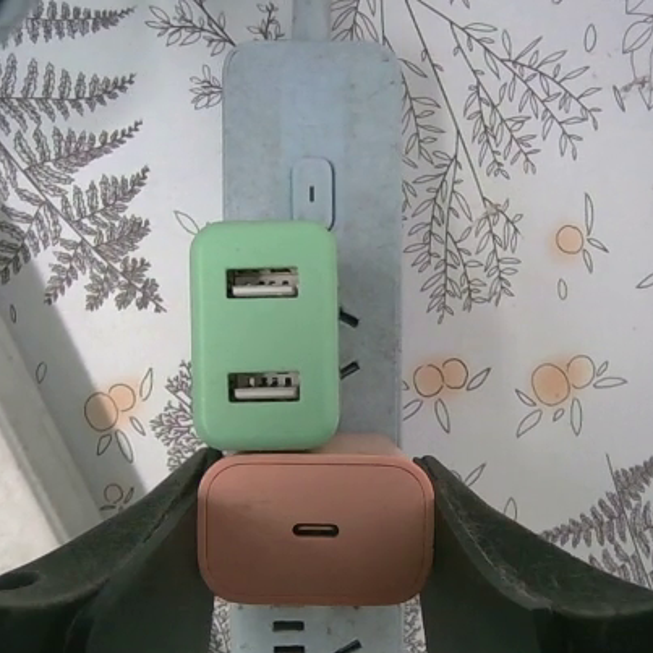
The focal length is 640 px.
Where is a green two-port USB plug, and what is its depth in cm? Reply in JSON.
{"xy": [264, 357], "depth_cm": 11.0}
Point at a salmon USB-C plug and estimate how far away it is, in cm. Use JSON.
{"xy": [316, 527], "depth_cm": 11.3}
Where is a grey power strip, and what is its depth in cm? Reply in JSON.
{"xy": [308, 130], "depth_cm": 15.2}
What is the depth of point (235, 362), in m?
0.110
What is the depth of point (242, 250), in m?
0.110
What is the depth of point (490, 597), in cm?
7.7
